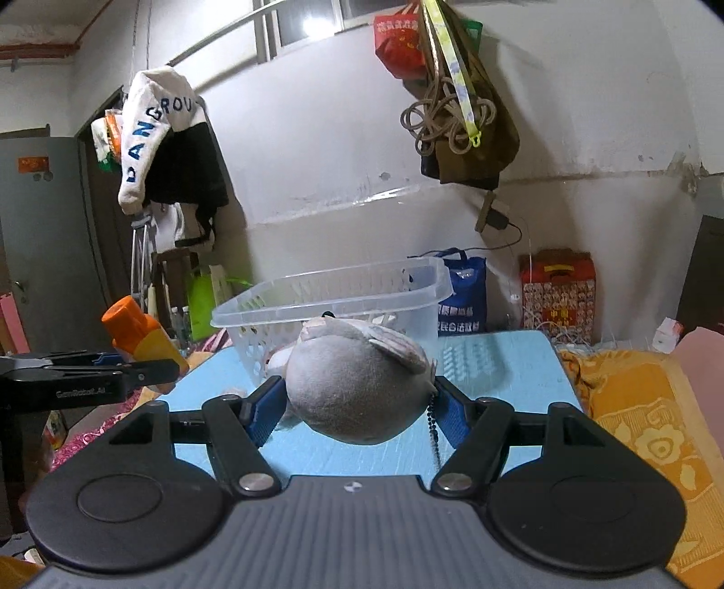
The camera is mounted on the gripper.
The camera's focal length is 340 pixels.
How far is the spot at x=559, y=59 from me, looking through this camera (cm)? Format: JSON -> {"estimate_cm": 70.9}
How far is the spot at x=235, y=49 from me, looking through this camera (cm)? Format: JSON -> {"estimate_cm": 105.4}
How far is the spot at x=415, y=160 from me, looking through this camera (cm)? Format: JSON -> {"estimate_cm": 99.9}
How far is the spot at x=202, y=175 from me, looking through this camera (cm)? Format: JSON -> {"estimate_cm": 113.4}
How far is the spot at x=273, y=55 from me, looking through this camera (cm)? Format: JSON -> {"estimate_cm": 103.0}
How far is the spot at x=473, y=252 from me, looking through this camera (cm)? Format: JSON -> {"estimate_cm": 102.5}
